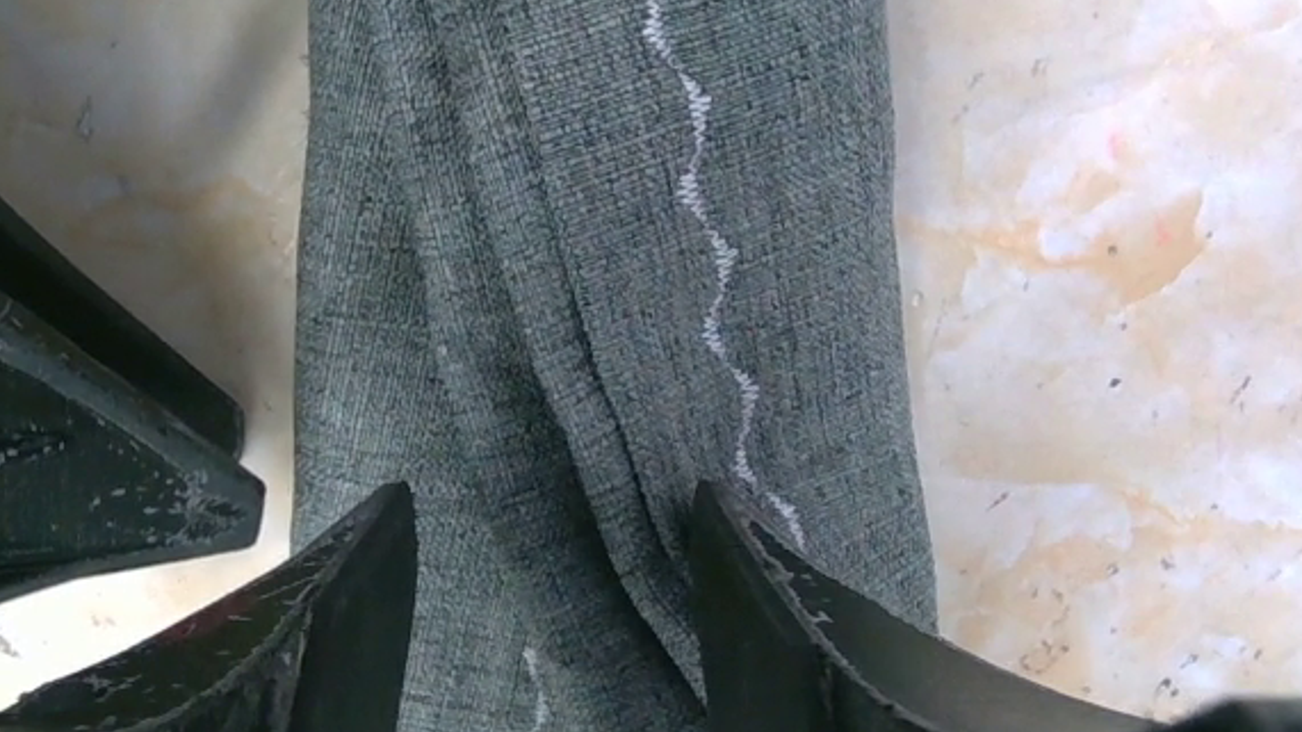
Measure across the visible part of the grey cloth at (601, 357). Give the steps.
True size ≈ 9.7 cm
Edge pixels: (298, 360), (902, 356)
Size in the image = √((902 - 298)² + (360 - 356)²) = 604 px
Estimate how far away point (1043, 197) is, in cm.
16.7
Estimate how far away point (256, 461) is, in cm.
18.4
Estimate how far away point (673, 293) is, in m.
0.141
